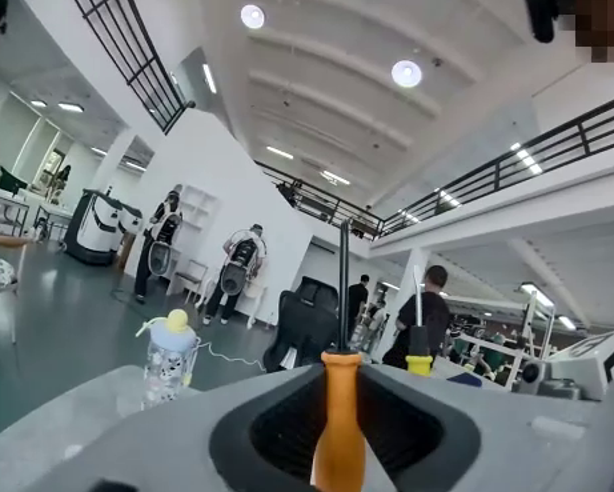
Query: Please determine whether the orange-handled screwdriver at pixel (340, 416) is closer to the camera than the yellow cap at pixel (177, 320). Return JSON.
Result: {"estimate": true}
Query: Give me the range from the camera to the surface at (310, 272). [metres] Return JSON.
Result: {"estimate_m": 5.45}
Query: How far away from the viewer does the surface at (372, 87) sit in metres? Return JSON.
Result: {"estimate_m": 3.88}
